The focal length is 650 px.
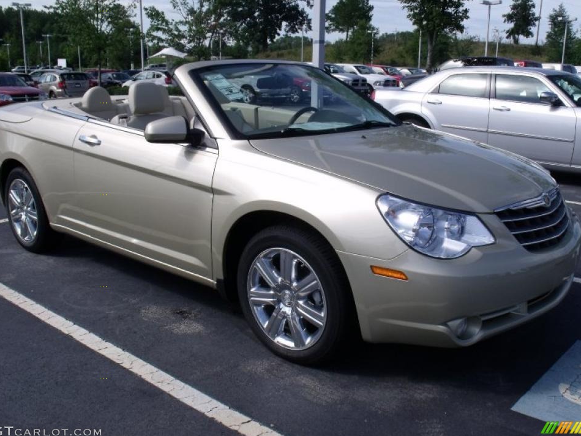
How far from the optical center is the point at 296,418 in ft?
9.79

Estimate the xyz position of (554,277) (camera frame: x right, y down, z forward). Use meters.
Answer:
(1.32, 0.30, 3.28)

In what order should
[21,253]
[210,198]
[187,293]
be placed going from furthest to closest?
[21,253]
[187,293]
[210,198]

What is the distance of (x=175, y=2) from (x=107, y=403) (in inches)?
777

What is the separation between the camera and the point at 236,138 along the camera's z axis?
12.3 feet

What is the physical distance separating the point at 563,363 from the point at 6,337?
3.16 meters

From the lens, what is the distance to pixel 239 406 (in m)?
3.09

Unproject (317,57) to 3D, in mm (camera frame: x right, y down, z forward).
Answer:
(376, -2247, 9146)

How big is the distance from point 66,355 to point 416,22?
2769 centimetres

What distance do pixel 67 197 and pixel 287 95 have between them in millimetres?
1787

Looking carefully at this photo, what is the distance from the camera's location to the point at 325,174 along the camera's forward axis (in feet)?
10.8

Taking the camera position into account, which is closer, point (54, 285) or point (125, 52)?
point (54, 285)

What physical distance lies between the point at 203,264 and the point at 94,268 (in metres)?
1.67

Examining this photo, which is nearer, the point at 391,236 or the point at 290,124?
the point at 391,236

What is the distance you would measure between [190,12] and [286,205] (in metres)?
19.1

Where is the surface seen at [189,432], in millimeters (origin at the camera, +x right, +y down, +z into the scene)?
(-444, 943, 2884)

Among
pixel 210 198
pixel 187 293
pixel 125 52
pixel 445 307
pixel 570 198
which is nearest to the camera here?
pixel 445 307

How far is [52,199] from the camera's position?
4946mm

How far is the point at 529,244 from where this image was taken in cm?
319

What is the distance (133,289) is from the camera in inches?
184

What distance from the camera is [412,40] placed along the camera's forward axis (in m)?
63.7

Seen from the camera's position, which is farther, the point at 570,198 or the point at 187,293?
the point at 570,198

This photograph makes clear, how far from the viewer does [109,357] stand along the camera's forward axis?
360 centimetres
